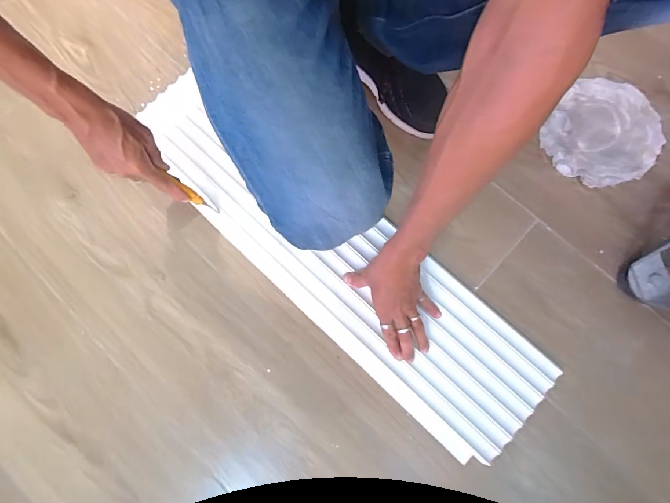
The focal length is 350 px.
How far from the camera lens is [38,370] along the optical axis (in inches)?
21.45

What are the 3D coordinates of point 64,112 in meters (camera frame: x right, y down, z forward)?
(-0.304, -0.156, 0.398)

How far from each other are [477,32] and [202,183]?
47.2 cm

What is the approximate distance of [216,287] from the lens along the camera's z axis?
1.862ft

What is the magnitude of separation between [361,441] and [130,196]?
0.54m

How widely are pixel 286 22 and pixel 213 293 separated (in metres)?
0.40

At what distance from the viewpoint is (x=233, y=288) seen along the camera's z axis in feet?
1.85

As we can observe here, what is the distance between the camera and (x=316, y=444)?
0.51 metres

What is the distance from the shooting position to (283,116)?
28.2cm

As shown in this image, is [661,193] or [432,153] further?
[661,193]

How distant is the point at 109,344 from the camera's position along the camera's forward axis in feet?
1.80

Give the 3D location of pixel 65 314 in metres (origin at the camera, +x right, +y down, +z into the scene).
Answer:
(-0.427, 0.100, 0.562)

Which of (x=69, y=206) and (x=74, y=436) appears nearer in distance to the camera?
(x=74, y=436)

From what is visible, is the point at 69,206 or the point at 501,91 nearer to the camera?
the point at 501,91

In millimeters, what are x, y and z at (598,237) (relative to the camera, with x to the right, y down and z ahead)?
(427, -22, 575)

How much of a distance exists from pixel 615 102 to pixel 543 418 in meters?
0.54

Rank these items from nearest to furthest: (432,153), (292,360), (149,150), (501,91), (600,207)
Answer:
1. (501,91)
2. (432,153)
3. (149,150)
4. (292,360)
5. (600,207)

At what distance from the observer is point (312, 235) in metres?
0.31

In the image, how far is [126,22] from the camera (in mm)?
680

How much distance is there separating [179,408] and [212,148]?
1.351 ft

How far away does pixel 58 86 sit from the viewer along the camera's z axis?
382 millimetres

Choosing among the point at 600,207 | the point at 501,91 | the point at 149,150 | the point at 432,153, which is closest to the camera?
the point at 501,91

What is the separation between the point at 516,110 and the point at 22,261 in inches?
28.82
